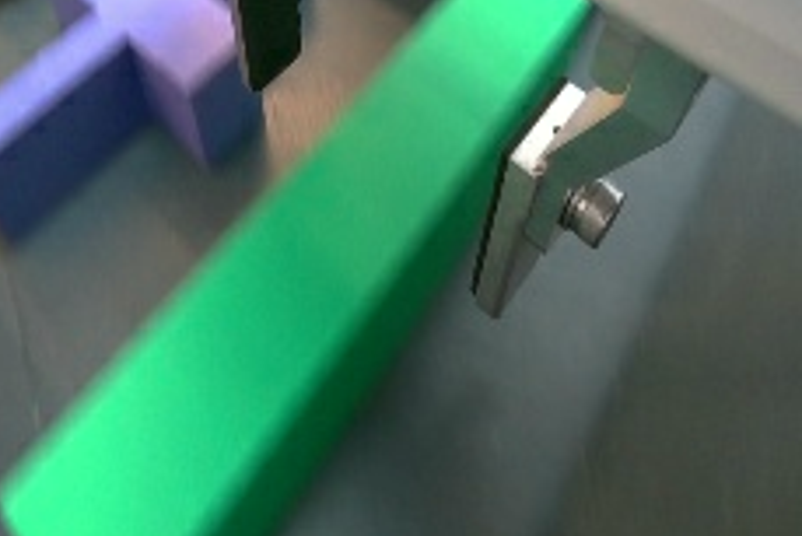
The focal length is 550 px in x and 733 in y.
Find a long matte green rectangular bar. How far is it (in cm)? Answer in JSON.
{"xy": [141, 513], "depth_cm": 11.3}
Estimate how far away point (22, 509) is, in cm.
11.4
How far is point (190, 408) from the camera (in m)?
0.125
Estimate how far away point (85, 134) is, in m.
0.194
